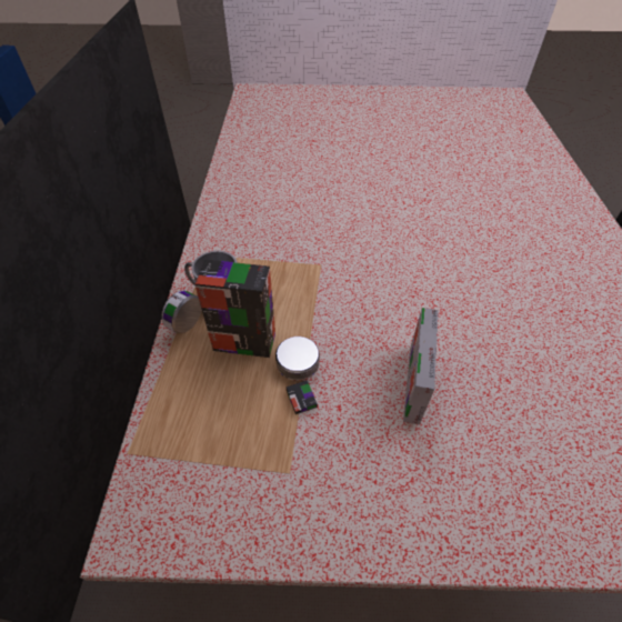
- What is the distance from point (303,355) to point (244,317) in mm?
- Around 137 mm
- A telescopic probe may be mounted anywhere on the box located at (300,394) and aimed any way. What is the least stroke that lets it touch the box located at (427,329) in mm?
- Around 155 mm
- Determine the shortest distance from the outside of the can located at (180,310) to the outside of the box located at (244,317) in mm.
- Around 49 mm
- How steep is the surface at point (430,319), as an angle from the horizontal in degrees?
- Around 0 degrees
